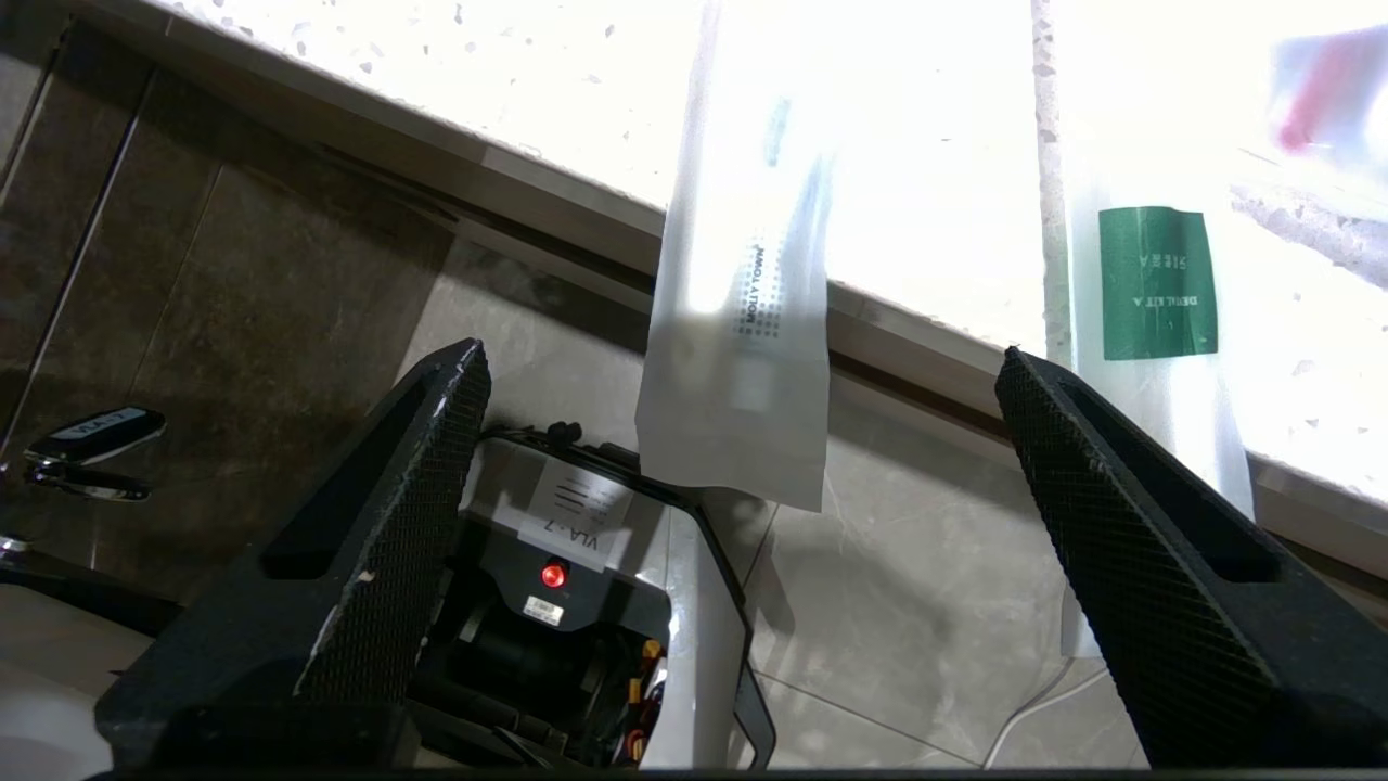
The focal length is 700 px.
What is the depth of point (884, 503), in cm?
100.4
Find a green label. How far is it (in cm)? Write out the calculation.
Position in the image: (1154, 242)
Endpoints: (1155, 207), (1161, 357)
Size in pixels = sqrt((1161 - 1155)^2 + (357 - 207)^2) = 150 px
True size: about 2.8 cm
Depth = focal length * true size / size in pixels = 700 * 2.8 / 150 = 13.1 cm
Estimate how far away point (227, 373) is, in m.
0.68
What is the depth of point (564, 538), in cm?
76.2
